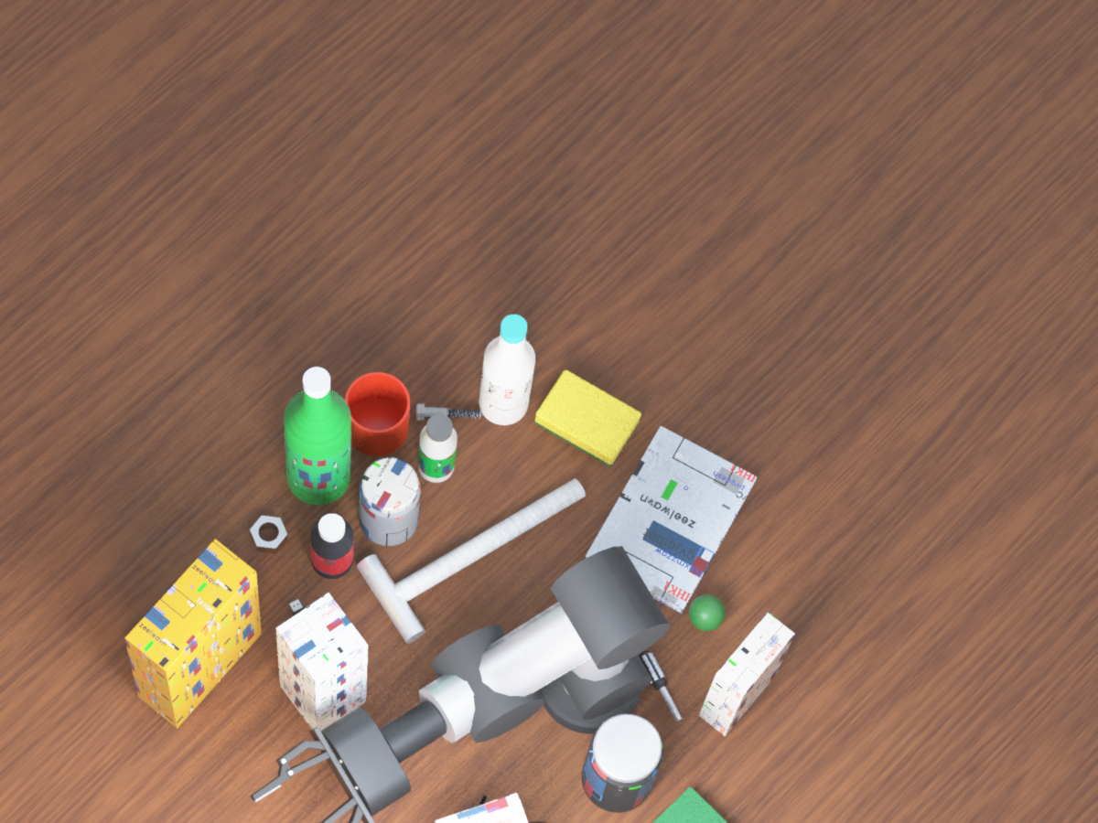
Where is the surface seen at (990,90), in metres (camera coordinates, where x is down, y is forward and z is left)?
(-0.412, 3.754, -0.566)

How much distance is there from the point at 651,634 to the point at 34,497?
80.4cm

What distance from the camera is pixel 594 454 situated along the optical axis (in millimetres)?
3520

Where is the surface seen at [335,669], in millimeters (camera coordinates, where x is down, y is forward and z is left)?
(282, 3192, 233)

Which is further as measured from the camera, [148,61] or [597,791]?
[148,61]

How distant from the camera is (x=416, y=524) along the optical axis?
346.5 cm

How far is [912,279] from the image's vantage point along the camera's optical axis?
3.648m

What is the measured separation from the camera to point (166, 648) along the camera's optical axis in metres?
3.169

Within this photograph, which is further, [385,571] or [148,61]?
[148,61]

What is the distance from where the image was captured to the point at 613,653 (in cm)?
311.6

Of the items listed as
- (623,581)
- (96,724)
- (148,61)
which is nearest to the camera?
(623,581)

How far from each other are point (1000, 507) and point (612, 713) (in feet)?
1.809

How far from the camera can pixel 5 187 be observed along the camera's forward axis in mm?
3612

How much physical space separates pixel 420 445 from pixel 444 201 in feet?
1.205

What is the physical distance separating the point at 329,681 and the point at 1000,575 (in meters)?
0.840

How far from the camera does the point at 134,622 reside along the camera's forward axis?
11.212 feet

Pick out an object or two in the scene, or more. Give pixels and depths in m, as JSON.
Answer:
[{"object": "nut", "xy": [267, 524], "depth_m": 3.459}, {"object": "screwdriver", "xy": [659, 680], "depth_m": 3.415}]

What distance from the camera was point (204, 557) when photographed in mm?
3211
